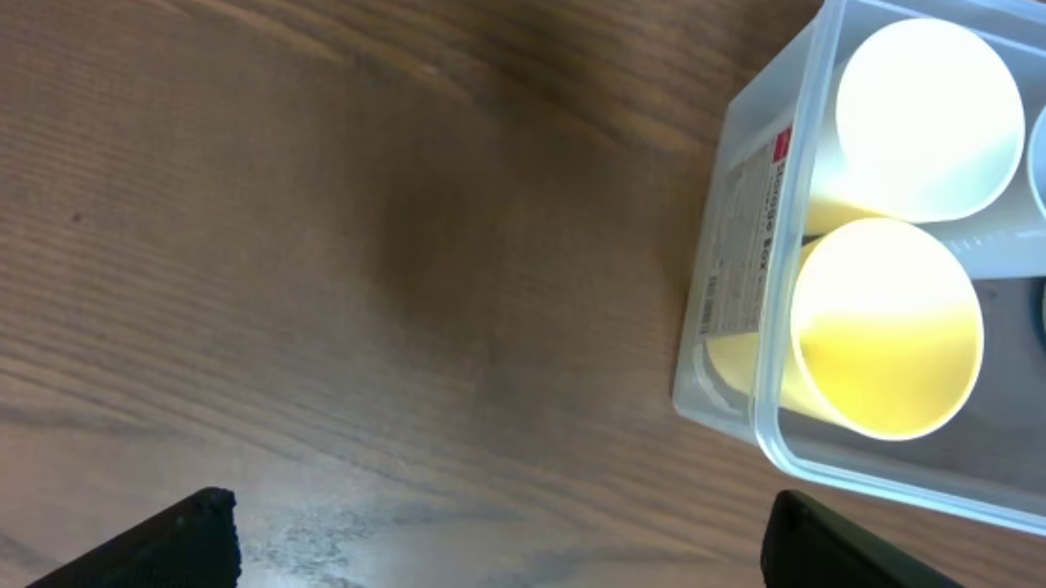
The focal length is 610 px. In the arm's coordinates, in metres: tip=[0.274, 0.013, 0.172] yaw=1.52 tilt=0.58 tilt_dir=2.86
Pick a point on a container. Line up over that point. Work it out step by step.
Container: at (996, 468)
Where the gripper would land: (430, 424)
Offset right in the picture ≈ 0.290 m
Offset up in the picture ≈ -0.022 m
Picture right, in the arm's axes = (cos(yaw), sin(yaw)) = (cos(1.52), sin(1.52)) = (0.051, 0.999)
Picture up, in the arm's axes = (-sin(yaw), cos(yaw)) = (-0.999, 0.051)
Move = offset right × picture right + offset up × picture up = 0.290 × (0.051, 0.999) + (-0.022) × (-0.999, 0.051) = (0.037, 0.289) m
New position = tip + move = (0.274, 0.013) + (0.037, 0.289) = (0.311, 0.302) m
Distance to move = √(0.037² + 0.289²) = 0.291 m
Lined up before the move (within 0.02 m)? 0.291 ≥ 0.02, so no
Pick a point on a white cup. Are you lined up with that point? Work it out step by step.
White cup: at (924, 124)
Where the gripper would land: (430, 424)
Offset right in the picture ≈ 0.175 m
Offset up in the picture ≈ 0.116 m
Picture right, in the arm's axes = (cos(yaw), sin(yaw)) = (cos(1.52), sin(1.52)) = (0.051, 0.999)
Picture up, in the arm's axes = (-sin(yaw), cos(yaw)) = (-0.999, 0.051)
Move = offset right × picture right + offset up × picture up = 0.175 × (0.051, 0.999) + 0.116 × (-0.999, 0.051) = (-0.107, 0.181) m
New position = tip + move = (0.274, 0.013) + (-0.107, 0.181) = (0.167, 0.194) m
Distance to move = √((-0.107)² + 0.181²) = 0.210 m
Lined up (within 0.02 m)? 0.210 ≥ 0.02, so no
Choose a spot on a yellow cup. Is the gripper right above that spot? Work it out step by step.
Yellow cup: at (887, 327)
Where the gripper would land: (430, 424)
Offset right in the picture ≈ 0.178 m
Offset up in the picture ≈ 0.043 m
Picture right, in the arm's axes = (cos(yaw), sin(yaw)) = (cos(1.52), sin(1.52)) = (0.051, 0.999)
Picture up, in the arm's axes = (-sin(yaw), cos(yaw)) = (-0.999, 0.051)
Move = offset right × picture right + offset up × picture up = 0.178 × (0.051, 0.999) + 0.043 × (-0.999, 0.051) = (-0.034, 0.180) m
New position = tip + move = (0.274, 0.013) + (-0.034, 0.180) = (0.240, 0.193) m
Distance to move = √((-0.034)² + 0.180²) = 0.183 m
Lined up (within 0.02 m)? 0.183 ≥ 0.02, so no
